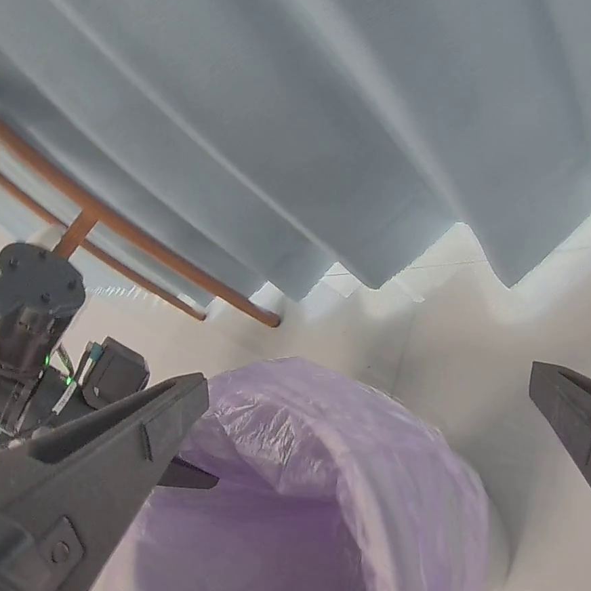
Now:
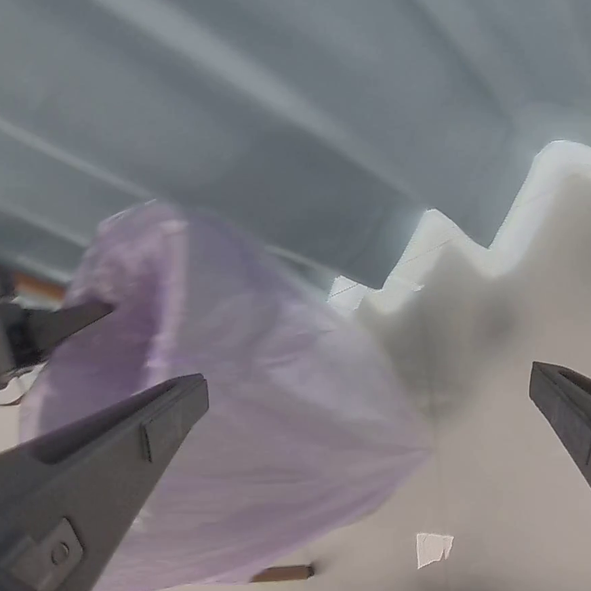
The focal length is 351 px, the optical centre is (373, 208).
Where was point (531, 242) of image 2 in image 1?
[560, 298]
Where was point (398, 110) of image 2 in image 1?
[461, 87]
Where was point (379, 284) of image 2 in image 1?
[378, 283]
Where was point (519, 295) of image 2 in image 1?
[526, 352]
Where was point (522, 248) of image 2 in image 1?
[549, 300]
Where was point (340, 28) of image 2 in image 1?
out of view
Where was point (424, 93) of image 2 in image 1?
[498, 77]
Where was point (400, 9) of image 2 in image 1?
out of view
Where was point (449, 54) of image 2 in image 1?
[541, 43]
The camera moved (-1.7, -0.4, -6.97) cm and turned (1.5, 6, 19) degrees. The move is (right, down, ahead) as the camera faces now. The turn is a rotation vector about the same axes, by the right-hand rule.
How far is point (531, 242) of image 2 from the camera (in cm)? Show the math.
Same point in image 1: (560, 298)
Lens distortion: too large to triangulate
Estimated depth ≈ 45.4 cm
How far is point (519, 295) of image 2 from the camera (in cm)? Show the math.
Same point in image 1: (526, 352)
Lens distortion: too large to triangulate
Estimated depth ≈ 43.8 cm
